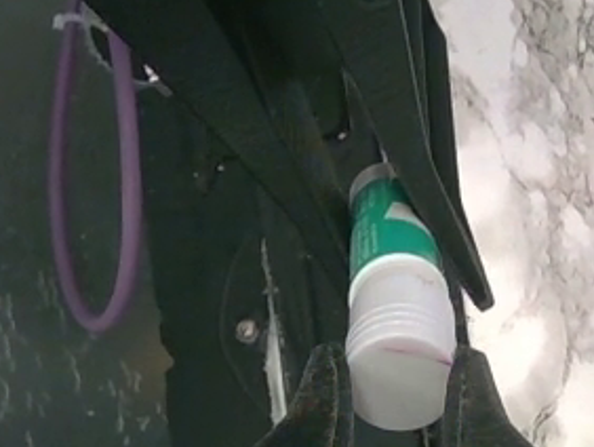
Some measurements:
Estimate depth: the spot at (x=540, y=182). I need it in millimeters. 363
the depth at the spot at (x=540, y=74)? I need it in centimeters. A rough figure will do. 37
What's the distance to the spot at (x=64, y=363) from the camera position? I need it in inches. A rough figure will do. 18
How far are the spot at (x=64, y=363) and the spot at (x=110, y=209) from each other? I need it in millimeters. 82
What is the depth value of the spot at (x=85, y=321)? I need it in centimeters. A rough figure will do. 40
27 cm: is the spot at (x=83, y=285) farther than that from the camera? Yep
